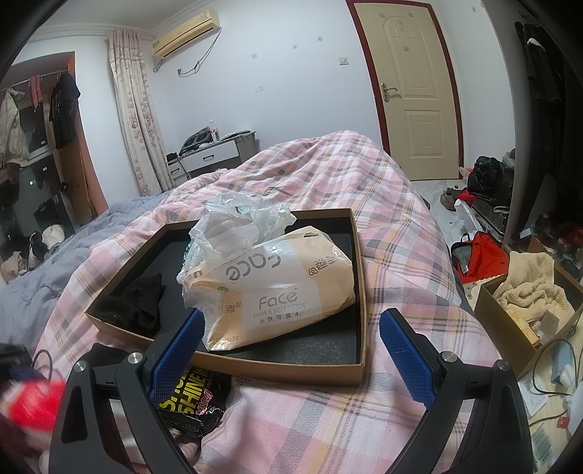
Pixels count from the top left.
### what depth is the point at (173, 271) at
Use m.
0.272 meters

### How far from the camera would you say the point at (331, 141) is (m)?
0.620 meters

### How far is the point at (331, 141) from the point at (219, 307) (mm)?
612 millimeters

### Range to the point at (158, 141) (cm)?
163.6 centimeters

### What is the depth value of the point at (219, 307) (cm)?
17.4 centimeters

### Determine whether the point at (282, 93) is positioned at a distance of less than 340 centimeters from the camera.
yes

